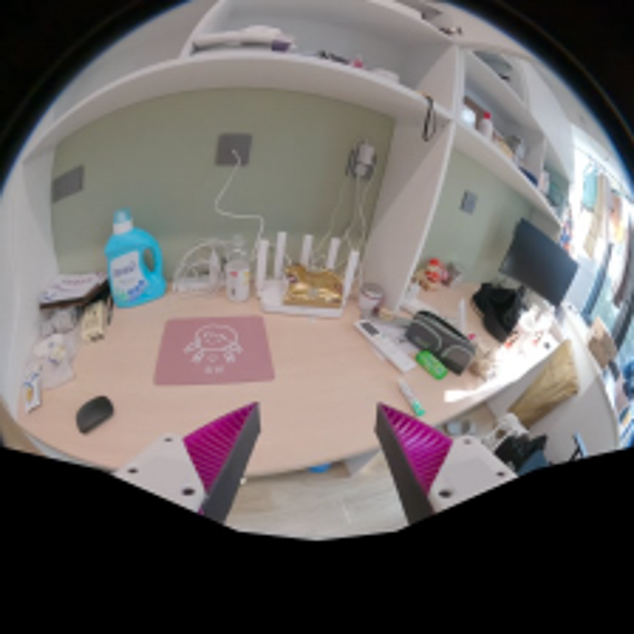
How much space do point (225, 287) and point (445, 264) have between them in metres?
0.937

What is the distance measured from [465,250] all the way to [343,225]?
26.63 inches

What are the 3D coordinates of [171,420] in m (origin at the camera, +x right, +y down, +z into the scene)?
(-0.264, 0.188, 0.360)

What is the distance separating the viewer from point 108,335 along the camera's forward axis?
1.519 feet

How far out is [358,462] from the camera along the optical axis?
0.963 meters

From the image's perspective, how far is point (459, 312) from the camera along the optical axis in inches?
27.50

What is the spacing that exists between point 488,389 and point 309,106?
940mm

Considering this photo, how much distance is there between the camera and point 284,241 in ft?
2.212

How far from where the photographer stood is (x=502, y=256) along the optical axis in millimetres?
1136

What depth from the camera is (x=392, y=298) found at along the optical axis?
0.712 metres

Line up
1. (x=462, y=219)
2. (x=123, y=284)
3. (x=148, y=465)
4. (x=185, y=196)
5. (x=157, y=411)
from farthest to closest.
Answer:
(x=462, y=219) > (x=185, y=196) > (x=123, y=284) > (x=157, y=411) > (x=148, y=465)

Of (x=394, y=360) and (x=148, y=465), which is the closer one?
(x=148, y=465)

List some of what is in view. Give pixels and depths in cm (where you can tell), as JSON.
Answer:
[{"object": "desk", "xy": [312, 397], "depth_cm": 47.2}, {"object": "pink mousepad", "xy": [213, 349], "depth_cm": 51.9}, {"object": "blue bottle", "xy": [131, 261], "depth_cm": 49.9}, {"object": "dark mouse", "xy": [97, 414]}]

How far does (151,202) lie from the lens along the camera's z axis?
52.6cm

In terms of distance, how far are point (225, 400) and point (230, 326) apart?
0.699 feet

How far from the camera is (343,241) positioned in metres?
0.800

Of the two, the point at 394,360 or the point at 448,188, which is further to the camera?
the point at 448,188

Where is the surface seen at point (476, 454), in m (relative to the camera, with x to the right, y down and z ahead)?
(0.070, 0.061, 0.078)
